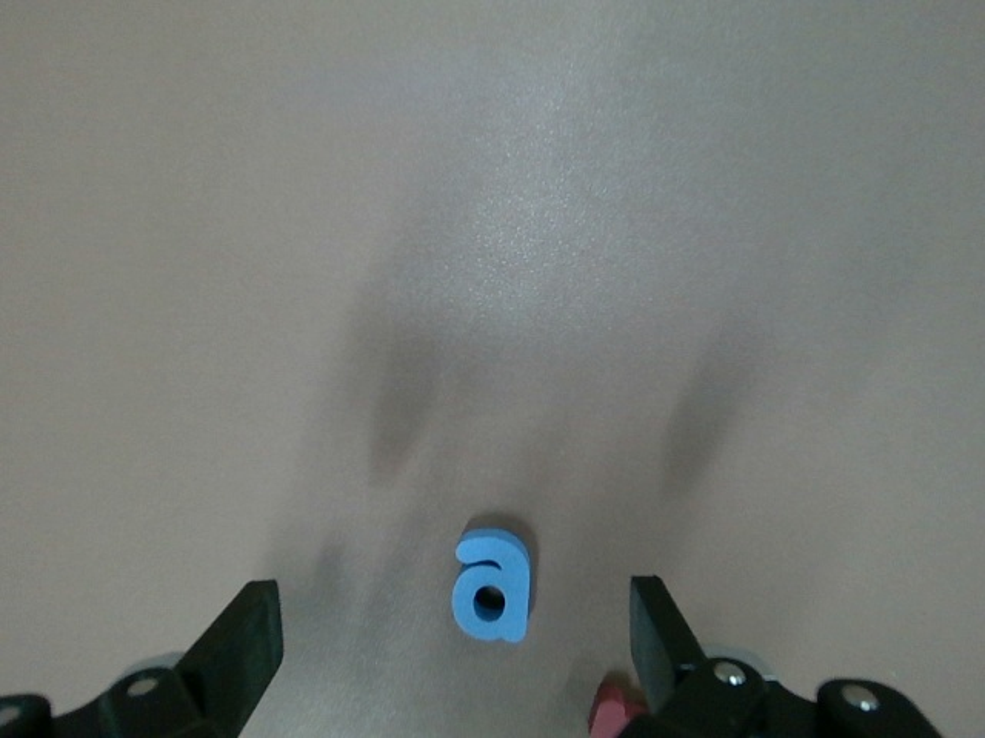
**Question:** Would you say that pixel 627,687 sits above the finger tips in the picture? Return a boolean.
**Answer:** false

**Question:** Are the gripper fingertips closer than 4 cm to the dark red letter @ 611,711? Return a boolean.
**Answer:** false

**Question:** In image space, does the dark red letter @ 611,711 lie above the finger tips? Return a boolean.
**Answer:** false

